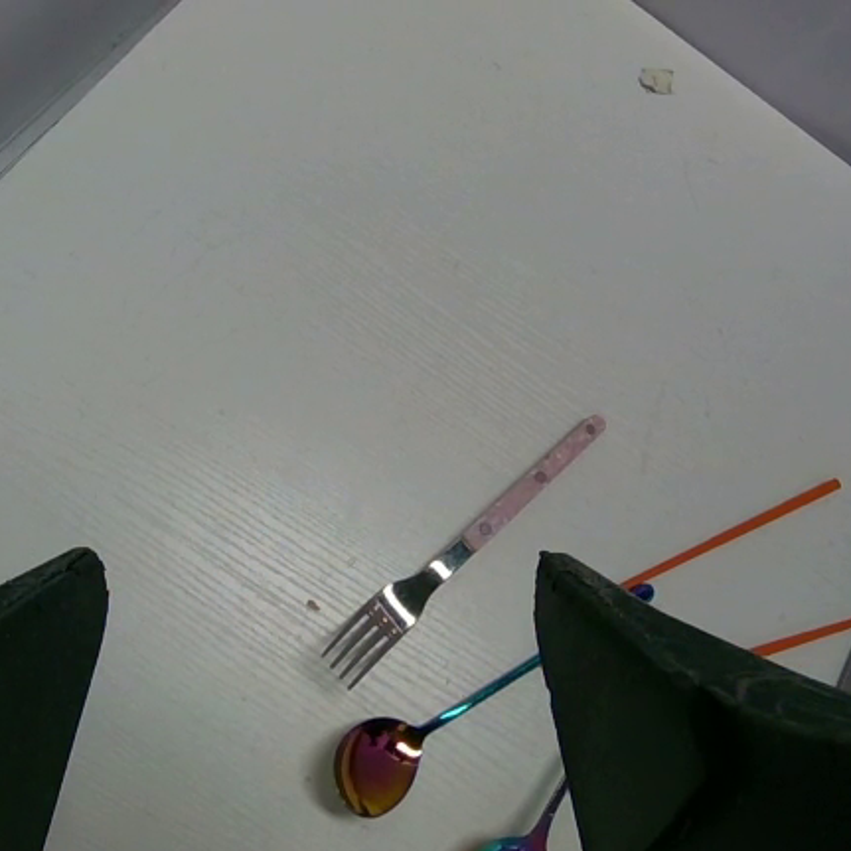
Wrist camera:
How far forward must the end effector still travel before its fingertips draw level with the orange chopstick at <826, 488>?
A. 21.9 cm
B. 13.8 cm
A.
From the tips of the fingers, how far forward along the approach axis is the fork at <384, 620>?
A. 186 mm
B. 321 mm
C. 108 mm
C.
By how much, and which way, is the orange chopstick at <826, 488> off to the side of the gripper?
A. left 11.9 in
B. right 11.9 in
B.
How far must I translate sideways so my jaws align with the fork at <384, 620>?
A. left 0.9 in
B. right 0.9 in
B.
